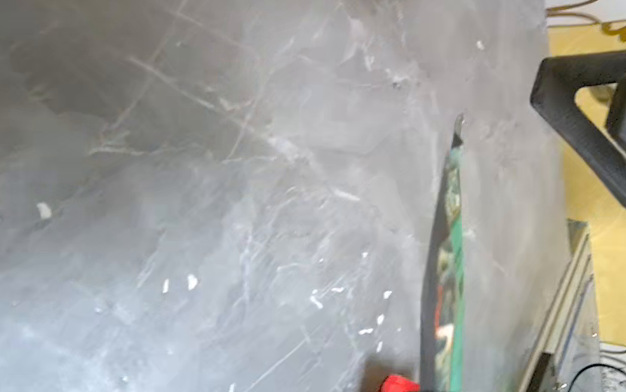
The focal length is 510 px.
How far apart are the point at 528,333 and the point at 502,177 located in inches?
6.25

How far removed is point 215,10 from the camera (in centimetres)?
19.4

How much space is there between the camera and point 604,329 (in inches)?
26.57

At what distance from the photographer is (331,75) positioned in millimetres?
242

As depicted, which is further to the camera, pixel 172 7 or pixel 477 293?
pixel 477 293

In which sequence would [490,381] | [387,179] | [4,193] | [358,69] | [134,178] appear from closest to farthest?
[4,193] → [134,178] → [358,69] → [387,179] → [490,381]

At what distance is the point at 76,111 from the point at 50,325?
5.6 centimetres

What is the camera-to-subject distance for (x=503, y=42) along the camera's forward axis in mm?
399

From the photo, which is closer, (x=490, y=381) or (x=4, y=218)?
(x=4, y=218)

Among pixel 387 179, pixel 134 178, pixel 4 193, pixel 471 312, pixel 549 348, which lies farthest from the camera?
pixel 549 348

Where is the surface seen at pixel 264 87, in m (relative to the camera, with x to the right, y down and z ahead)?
(-0.018, -0.042, 0.213)

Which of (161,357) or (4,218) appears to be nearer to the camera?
(4,218)

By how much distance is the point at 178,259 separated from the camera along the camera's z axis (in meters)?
0.190

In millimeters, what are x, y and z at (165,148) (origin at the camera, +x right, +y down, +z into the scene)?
(-47, -16, 184)

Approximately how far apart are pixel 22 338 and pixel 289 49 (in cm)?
13.1

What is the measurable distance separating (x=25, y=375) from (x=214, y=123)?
87 mm

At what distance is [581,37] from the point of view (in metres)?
0.535

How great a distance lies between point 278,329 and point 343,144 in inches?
3.34

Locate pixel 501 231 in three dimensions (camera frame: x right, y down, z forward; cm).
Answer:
(16.0, 2.8, 40.6)

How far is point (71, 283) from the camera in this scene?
0.546ft

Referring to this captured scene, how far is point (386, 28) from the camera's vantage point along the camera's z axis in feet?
0.893

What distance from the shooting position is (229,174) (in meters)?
0.203
